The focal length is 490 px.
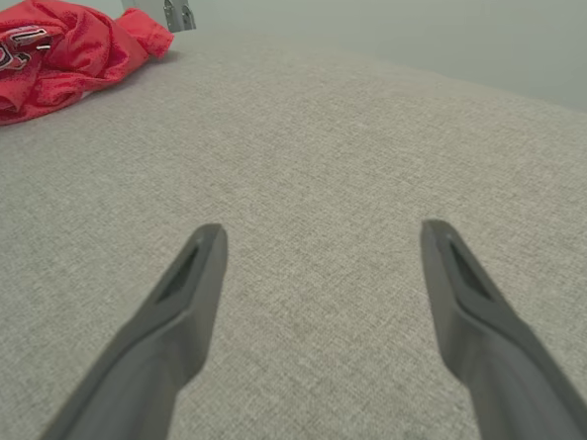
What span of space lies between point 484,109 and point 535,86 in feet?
1.212

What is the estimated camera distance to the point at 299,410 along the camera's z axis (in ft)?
0.528

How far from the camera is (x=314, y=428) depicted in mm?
156

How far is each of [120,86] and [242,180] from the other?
0.195 m

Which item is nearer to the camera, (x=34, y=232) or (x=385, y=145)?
(x=34, y=232)

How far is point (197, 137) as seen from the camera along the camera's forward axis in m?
0.309

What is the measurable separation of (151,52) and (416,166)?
0.913ft

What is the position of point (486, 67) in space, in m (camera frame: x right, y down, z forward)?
(0.266, -0.210, 0.656)

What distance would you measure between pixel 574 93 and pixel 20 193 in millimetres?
614

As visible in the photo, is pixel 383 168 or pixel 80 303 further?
pixel 383 168

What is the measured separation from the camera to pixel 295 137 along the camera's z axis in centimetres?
29.5

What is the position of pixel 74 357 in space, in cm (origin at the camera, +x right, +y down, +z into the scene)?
(-8.4, 5.3, 19.1)

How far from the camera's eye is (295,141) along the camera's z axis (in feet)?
0.960

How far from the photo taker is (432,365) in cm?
16.6

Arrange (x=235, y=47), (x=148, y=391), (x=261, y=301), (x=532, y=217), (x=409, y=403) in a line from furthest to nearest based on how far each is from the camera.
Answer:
1. (x=235, y=47)
2. (x=532, y=217)
3. (x=261, y=301)
4. (x=409, y=403)
5. (x=148, y=391)

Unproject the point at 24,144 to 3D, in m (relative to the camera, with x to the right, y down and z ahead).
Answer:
(-0.183, -0.051, 0.330)

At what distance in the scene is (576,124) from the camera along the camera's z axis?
29.9cm

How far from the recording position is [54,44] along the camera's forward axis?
0.357 meters

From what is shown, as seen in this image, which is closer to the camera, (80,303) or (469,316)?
(469,316)

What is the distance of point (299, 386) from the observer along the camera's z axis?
0.168 m

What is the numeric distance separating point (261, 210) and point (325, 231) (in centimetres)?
3.7

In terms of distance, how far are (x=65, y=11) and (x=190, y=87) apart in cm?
10.5

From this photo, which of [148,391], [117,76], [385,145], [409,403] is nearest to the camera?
[148,391]
